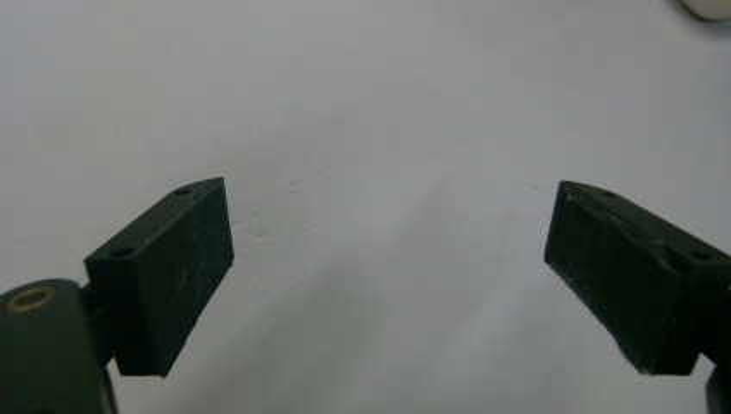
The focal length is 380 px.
### Who's farther from the camera here, the point at (119, 295) or the point at (138, 133)?
A) the point at (119, 295)
B) the point at (138, 133)
B)

### How much distance separates the camera from the point at (62, 176)?
A) 15.5 cm
B) 7.3 cm
C) 32.6 cm
D) 3.5 cm
A)

### Order the point at (345, 194) and the point at (688, 340) by distance to the camera: which is closest?
A) the point at (688, 340)
B) the point at (345, 194)
A)

### Find the distance between the point at (62, 176) and the point at (119, 295).
A) 12.5 cm
B) 76.4 cm
C) 22.8 cm
D) 41.8 cm
A)

